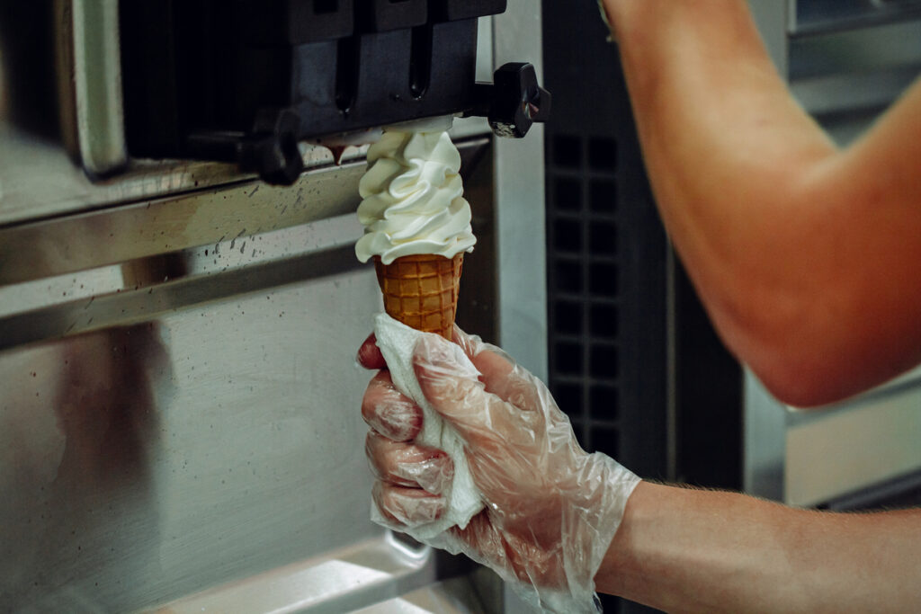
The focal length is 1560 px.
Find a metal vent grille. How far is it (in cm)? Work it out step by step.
Position in the image: (585, 283)
Edge pixels: (580, 137), (591, 447)
Size in pixels = sqrt((591 - 580)^2 + (447 - 137)^2) = 310 px
Actual size ≈ 25.5 cm
Depth = focal length * actual size / size in pixels = 1560 * 25.5 / 310 = 128.3 cm
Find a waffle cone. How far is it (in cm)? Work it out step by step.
Position in the image: (422, 291)
Edge pixels: (374, 258), (454, 314)
Size in pixels = sqrt((454 - 374)^2 + (314 - 258)^2) = 98 px
Actual size ≈ 5.7 cm
Depth = focal length * actual size / size in pixels = 1560 * 5.7 / 98 = 90.7 cm
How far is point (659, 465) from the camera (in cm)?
133.5
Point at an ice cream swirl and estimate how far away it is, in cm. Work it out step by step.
Position in the image: (413, 198)
Edge pixels: (412, 254), (415, 131)
Size in pixels = sqrt((415 - 412)^2 + (254 - 131)^2) = 123 px
Actual size ≈ 6.8 cm
Depth = focal length * actual size / size in pixels = 1560 * 6.8 / 123 = 86.2 cm
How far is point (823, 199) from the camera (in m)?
0.883
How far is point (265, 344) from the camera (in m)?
0.999
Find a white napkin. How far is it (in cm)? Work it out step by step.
Position in the image: (431, 425)
Edge pixels: (385, 313), (462, 527)
Size in pixels = sqrt((462 - 385)^2 + (527 - 313)^2) = 227 px
Actual size ≈ 13.8 cm
Depth = focal length * actual size / size in pixels = 1560 * 13.8 / 227 = 94.8 cm
